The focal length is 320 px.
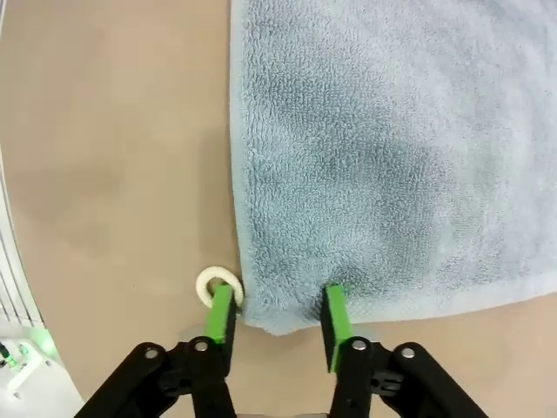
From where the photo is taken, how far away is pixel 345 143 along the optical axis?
130 mm

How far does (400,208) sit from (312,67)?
0.07 metres

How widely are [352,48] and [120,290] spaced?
0.540 feet

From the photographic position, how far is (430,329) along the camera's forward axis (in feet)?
0.54

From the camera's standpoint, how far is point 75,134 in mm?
127

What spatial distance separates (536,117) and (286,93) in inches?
5.35

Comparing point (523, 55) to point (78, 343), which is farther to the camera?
point (78, 343)

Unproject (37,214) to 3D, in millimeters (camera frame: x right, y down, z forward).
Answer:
(-134, -1, 139)

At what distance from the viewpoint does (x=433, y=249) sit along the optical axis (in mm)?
146

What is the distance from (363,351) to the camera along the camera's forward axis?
9.6 cm

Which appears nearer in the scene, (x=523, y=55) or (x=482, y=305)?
(x=523, y=55)

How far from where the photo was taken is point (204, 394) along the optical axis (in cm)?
7.6

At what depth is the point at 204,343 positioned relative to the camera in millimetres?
99

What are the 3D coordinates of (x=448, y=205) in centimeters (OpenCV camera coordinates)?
(8.3, -0.5, 13.9)

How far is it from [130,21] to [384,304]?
0.611ft

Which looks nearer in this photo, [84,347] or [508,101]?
[508,101]

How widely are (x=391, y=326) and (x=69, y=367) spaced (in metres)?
0.22

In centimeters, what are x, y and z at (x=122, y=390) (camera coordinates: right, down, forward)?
(-4.6, 5.1, 7.4)

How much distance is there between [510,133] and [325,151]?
0.326ft

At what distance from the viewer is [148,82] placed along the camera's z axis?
0.12 metres

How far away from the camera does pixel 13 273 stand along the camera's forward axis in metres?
0.31
